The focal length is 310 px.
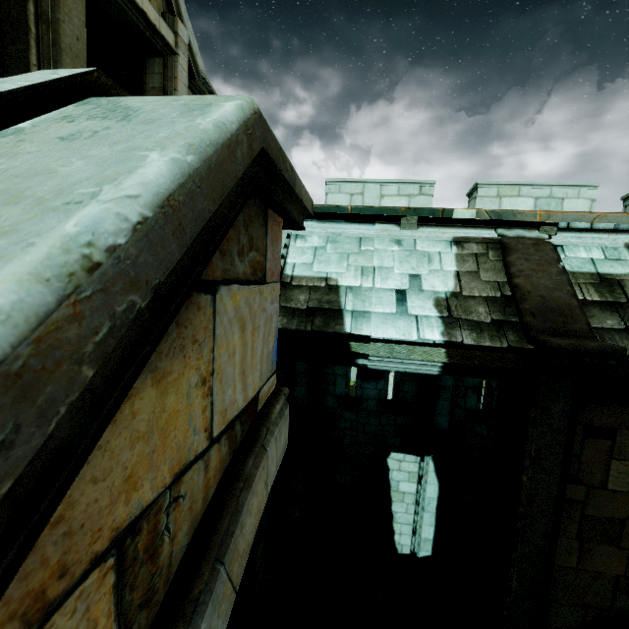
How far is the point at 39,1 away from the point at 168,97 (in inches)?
207

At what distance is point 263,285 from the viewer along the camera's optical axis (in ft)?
7.38

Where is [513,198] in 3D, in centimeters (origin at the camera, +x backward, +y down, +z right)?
(-705, -261, 446)

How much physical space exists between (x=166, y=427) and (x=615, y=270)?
5.32 metres

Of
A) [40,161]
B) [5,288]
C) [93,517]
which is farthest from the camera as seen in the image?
[40,161]

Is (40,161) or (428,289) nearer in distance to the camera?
(40,161)

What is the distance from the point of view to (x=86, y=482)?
0.82 meters

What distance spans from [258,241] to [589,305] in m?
4.05

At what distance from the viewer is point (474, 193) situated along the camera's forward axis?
7.32 metres

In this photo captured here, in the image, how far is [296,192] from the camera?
240 centimetres

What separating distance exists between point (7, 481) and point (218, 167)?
99cm

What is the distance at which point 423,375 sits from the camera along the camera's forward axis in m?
7.79

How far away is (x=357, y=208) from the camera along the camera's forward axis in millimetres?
4648

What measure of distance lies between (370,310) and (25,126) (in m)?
3.32

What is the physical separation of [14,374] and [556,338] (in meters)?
4.11

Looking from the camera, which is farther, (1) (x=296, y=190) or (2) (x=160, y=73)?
(2) (x=160, y=73)

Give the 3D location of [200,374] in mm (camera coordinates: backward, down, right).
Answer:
(-1392, 267, -507)

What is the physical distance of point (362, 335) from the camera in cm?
368

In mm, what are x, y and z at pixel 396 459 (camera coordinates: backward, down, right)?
(-8109, 3738, 2116)

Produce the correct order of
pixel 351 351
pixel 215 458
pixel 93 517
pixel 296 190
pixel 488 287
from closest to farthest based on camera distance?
1. pixel 93 517
2. pixel 215 458
3. pixel 296 190
4. pixel 351 351
5. pixel 488 287

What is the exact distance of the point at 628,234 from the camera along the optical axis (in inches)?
170

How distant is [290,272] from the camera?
4.38 metres

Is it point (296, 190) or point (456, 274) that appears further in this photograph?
point (456, 274)
